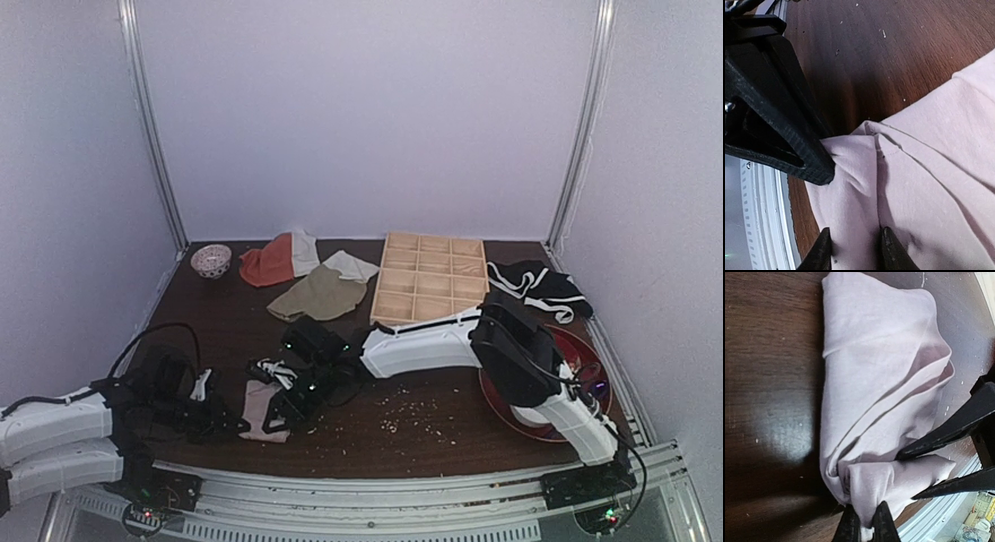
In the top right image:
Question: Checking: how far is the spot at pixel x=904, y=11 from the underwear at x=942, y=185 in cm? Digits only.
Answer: 11.6

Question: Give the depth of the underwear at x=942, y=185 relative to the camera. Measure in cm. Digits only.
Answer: 8.0

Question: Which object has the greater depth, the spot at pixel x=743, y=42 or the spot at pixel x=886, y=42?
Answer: spot at pixel x=886, y=42

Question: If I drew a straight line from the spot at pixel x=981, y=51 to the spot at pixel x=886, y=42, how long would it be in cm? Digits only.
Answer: 6.4

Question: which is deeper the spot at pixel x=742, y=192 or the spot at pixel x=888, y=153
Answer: spot at pixel x=742, y=192

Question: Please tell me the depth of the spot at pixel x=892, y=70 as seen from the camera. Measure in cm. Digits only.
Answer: 11.4

